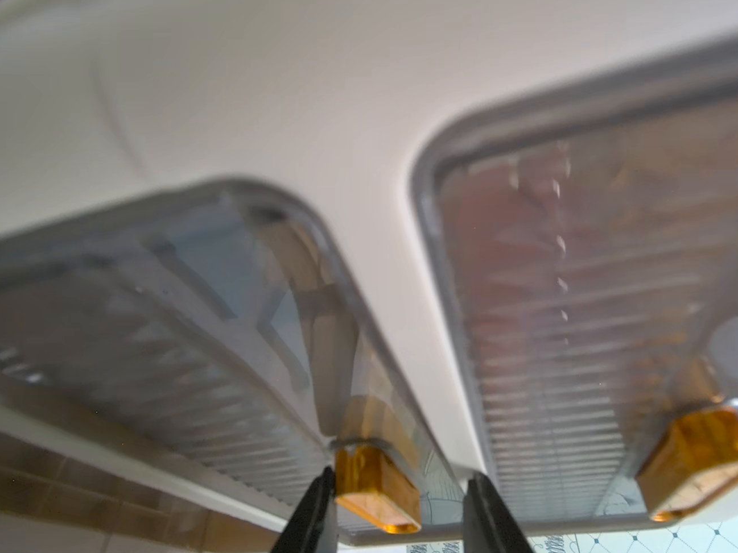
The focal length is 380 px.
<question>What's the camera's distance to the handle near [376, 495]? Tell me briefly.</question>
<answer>97 millimetres, roughly.</answer>
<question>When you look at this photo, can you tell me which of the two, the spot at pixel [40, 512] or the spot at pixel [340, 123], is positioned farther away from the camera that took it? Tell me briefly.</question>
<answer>The farther one is the spot at pixel [40, 512].</answer>
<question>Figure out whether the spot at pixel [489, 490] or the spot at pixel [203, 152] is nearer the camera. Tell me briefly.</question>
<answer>The spot at pixel [203, 152] is nearer.</answer>
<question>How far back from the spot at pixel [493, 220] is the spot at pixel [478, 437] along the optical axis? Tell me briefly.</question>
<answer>The spot at pixel [478, 437] sits 46 millimetres further back.</answer>
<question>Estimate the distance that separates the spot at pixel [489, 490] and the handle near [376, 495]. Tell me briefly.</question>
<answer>My estimate is 30 millimetres.</answer>
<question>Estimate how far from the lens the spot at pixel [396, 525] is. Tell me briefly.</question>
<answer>It's roughly 114 millimetres from the lens.</answer>
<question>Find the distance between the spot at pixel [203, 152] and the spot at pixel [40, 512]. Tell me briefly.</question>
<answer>My estimate is 172 millimetres.</answer>
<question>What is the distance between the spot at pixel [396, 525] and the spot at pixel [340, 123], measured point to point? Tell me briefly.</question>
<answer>I'd say 112 millimetres.</answer>
